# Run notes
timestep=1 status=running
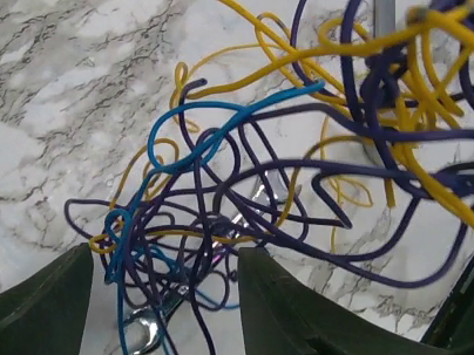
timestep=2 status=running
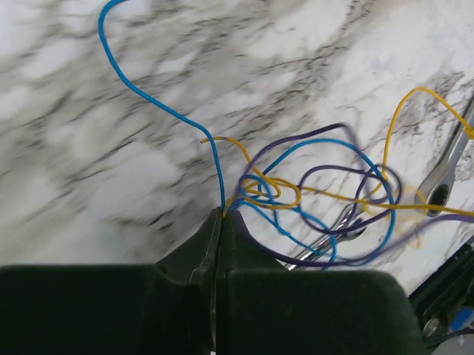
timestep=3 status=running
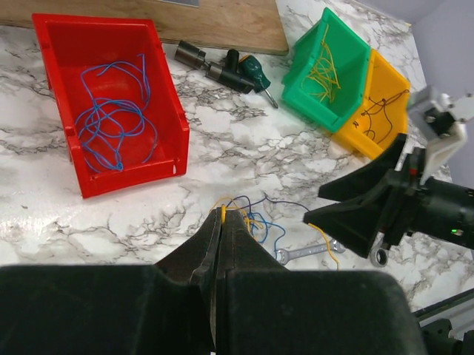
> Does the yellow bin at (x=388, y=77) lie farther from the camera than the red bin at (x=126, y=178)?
yep
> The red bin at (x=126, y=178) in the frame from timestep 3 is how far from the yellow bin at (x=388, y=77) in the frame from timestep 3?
It's about 53.2 cm.
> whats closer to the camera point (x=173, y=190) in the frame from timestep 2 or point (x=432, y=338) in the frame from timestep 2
Point (x=173, y=190) in the frame from timestep 2 is closer to the camera.
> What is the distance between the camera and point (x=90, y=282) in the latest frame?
About 3.1 cm from the camera.
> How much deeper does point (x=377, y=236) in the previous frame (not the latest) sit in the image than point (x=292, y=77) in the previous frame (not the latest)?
8.6 cm, approximately.
